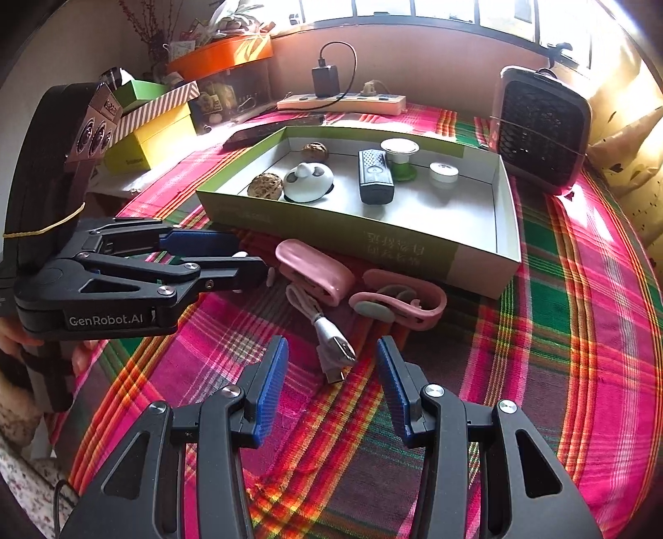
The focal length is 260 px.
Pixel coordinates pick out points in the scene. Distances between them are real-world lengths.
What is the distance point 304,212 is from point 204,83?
596 millimetres

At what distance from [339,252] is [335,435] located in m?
0.110

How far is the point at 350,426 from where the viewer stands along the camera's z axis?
104 mm

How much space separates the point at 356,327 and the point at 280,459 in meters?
0.080

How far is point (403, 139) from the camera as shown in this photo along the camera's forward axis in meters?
0.206

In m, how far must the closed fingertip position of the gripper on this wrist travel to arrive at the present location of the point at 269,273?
0.062

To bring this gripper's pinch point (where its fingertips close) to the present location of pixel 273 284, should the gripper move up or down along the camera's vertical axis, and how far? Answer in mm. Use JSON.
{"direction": "up", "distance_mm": 33}

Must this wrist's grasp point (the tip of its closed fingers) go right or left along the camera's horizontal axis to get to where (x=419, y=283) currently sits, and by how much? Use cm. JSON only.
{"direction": "right", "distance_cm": 4.6}

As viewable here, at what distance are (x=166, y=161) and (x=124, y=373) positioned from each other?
428 mm

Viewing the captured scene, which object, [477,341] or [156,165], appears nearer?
[477,341]

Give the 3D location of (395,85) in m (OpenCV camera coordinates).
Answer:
(0.150, -0.438, 0.442)

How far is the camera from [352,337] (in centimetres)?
13.3

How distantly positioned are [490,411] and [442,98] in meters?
0.592

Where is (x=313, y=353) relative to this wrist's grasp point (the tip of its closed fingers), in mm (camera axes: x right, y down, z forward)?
(-9, 2, 0)

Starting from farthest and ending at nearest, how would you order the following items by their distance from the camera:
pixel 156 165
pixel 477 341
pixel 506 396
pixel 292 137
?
1. pixel 156 165
2. pixel 292 137
3. pixel 477 341
4. pixel 506 396

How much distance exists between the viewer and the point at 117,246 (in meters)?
0.123

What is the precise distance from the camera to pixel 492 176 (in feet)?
0.643

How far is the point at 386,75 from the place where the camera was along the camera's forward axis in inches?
17.01

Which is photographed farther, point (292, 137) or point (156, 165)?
point (156, 165)

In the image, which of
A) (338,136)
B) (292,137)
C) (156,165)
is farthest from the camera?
(156,165)

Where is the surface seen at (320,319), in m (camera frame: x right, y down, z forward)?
(-0.004, 0.020, 0.125)

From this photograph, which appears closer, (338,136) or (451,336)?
(451,336)

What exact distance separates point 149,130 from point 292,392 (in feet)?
1.698

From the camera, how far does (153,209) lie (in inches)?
10.30

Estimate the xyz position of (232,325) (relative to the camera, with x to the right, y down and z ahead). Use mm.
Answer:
(-59, 28, 146)

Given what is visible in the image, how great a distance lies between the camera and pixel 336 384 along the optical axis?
118 millimetres

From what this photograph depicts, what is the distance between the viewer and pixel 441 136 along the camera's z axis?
0.292m
